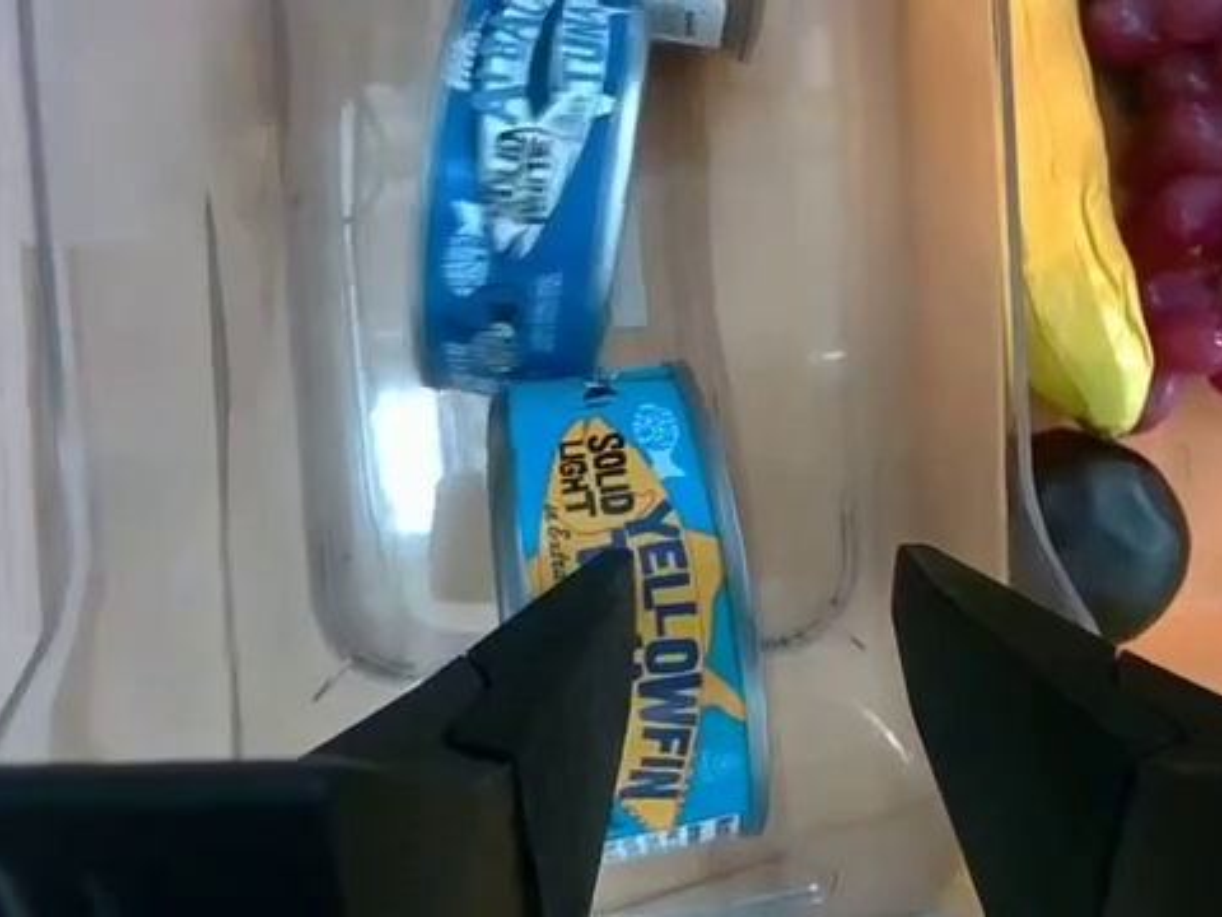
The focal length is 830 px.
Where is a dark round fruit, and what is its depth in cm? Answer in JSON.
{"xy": [1108, 520], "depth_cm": 18.8}
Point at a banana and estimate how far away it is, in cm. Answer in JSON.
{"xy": [1075, 230], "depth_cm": 19.4}
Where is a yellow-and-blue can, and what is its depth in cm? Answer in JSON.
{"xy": [653, 612], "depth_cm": 10.9}
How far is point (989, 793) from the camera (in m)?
0.080
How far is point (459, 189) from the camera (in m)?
0.130
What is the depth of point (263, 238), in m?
0.212
